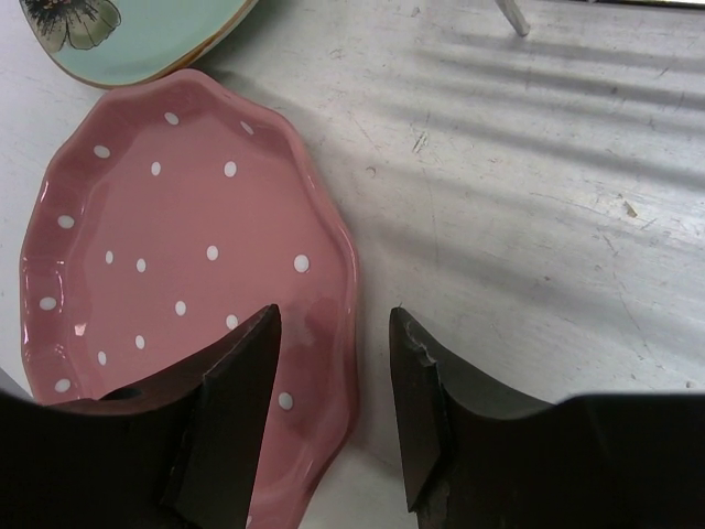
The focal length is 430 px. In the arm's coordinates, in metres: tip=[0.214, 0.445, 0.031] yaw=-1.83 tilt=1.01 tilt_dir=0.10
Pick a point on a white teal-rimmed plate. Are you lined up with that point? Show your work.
White teal-rimmed plate: at (108, 43)
Going straight down, the gripper lands at: (337, 318)
Offset right in the picture ~ -0.121 m
Offset up in the picture ~ 0.125 m
Picture right, in the arm's axes = (cos(yaw), sin(yaw)) = (cos(-1.83), sin(-1.83)) = (-0.256, -0.967)
Picture up, in the arm's axes = (-sin(yaw), cos(yaw)) = (0.967, -0.256)
Move = offset right * picture right + offset up * picture up = -0.121 * (-0.256, -0.967) + 0.125 * (0.967, -0.256) = (0.152, 0.085) m
Goal = tip + move = (0.214, 0.445) + (0.152, 0.085) = (0.366, 0.530) m
Distance to move = sqrt(0.152**2 + 0.085**2) = 0.174 m
Lined up (within 0.02 m)? 0.174 >= 0.02, so no
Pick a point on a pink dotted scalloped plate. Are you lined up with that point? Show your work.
Pink dotted scalloped plate: at (184, 215)
Going straight down, the gripper lands at: (337, 318)
Offset right in the picture ~ -0.076 m
Offset up in the picture ~ 0.042 m
Picture right, in the arm's axes = (cos(yaw), sin(yaw)) = (cos(-1.83), sin(-1.83)) = (-0.256, -0.967)
Picture up, in the arm's axes = (-sin(yaw), cos(yaw)) = (0.967, -0.256)
Move = offset right * picture right + offset up * picture up = -0.076 * (-0.256, -0.967) + 0.042 * (0.967, -0.256) = (0.060, 0.063) m
Goal = tip + move = (0.214, 0.445) + (0.060, 0.063) = (0.274, 0.508) m
Distance to move = sqrt(0.060**2 + 0.063**2) = 0.087 m
Lined up (within 0.02 m)? 0.087 >= 0.02, so no
